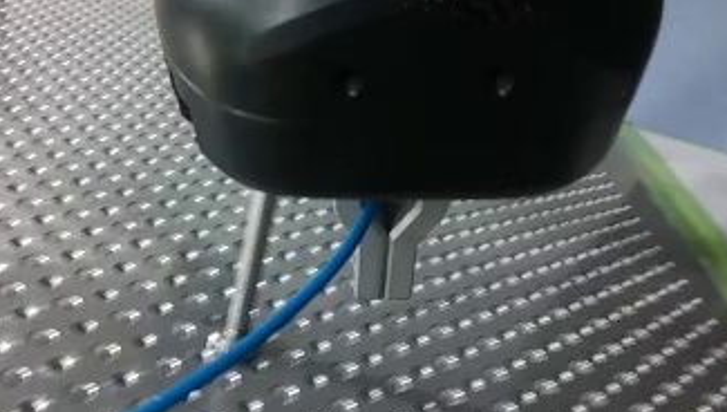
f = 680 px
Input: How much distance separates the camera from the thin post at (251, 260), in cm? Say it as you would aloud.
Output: twenty-two centimetres
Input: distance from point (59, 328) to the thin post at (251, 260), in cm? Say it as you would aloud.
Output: seven centimetres
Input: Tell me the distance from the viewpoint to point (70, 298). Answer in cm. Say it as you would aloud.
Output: twenty-four centimetres
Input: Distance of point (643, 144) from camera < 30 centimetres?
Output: nope
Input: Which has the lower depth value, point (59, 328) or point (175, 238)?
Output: point (59, 328)
